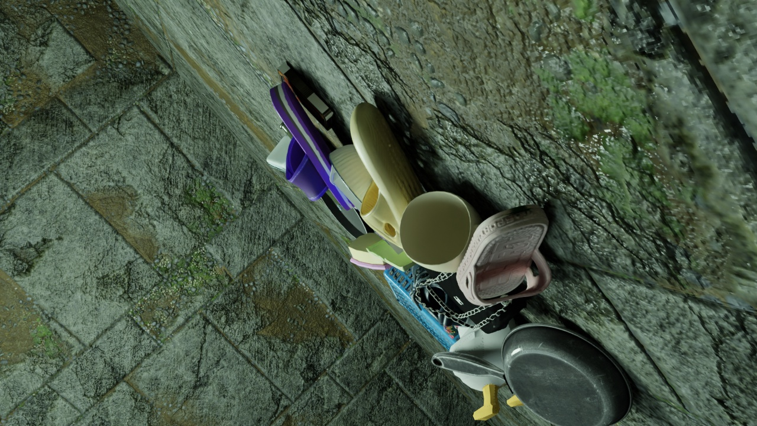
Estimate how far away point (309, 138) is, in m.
0.927
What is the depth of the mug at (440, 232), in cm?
69.2
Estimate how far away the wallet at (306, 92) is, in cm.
93.5
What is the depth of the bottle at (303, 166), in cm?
112.7
